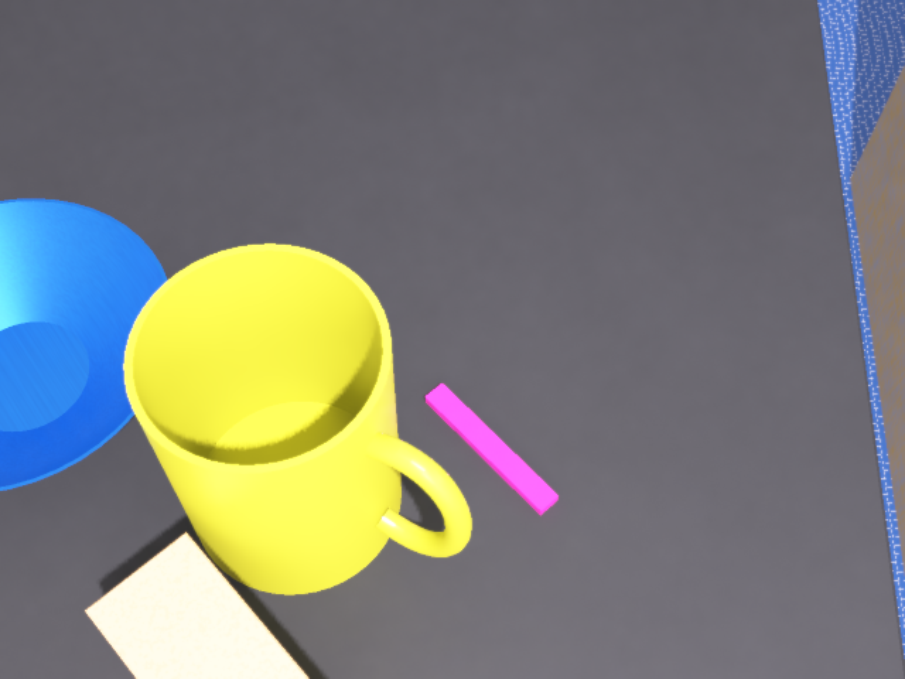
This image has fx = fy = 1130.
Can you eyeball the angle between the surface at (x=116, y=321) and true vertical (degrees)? 53 deg.
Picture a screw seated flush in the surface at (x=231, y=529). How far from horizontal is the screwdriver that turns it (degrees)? 0 deg.
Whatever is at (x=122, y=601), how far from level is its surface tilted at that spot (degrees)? 0 deg.
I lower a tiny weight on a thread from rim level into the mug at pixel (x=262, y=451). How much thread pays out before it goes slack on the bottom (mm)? 117 millimetres.
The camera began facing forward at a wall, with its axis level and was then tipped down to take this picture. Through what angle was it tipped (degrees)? 59 deg.
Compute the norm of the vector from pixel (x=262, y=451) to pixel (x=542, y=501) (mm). 126 millimetres.
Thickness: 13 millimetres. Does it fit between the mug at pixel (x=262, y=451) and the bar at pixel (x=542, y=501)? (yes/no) Yes.
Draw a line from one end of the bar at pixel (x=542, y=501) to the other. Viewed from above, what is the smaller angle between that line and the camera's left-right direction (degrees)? 48 deg.
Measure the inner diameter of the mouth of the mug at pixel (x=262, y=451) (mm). 87 millimetres.
